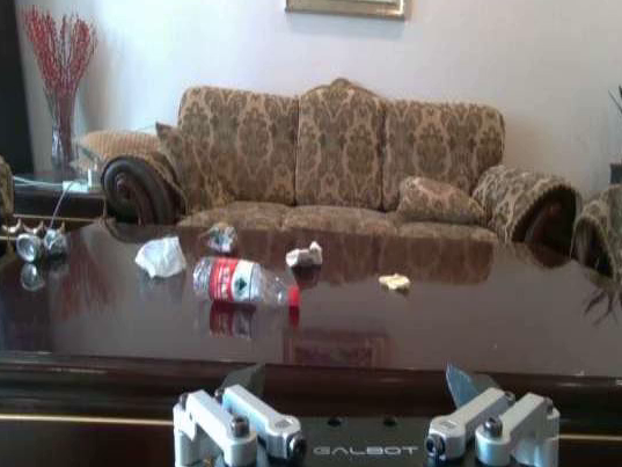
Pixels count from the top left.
<question>Does the bottle seen at x=241, y=282 lie beyond 0.6 m of the camera?
[A] Yes [B] No</question>
<answer>[A]</answer>
<question>Find the depth of the table seen at x=517, y=326.
[A] 0.7 m [B] 0.4 m</question>
<answer>[A]</answer>
<question>Report the point-to-point distance between the table seen at x=517, y=326 and the bottle seen at x=241, y=282.
[A] 0.3 m [B] 0.6 m</question>
<answer>[B]</answer>
<question>Find the distance between point x=342, y=29 and the camera.
[A] 4.4 m [B] 2.5 m [C] 13.0 m [D] 7.6 m</question>
<answer>[B]</answer>
<question>Which is further off, point x=606, y=180 or point x=68, y=432?
[A] point x=606, y=180 [B] point x=68, y=432</question>
<answer>[A]</answer>
<question>Between point x=342, y=29 and point x=39, y=81, how far is it?
[A] 4.1 m [B] 2.1 m [C] 0.5 m [D] 1.1 m</question>
<answer>[B]</answer>
<question>Figure out whether point x=121, y=428 or point x=483, y=111 is nearer the camera.
[A] point x=483, y=111 [B] point x=121, y=428</question>
<answer>[B]</answer>
<question>What's the camera's distance to point x=39, y=81?
[A] 2.7 m [B] 1.7 m</question>
<answer>[A]</answer>
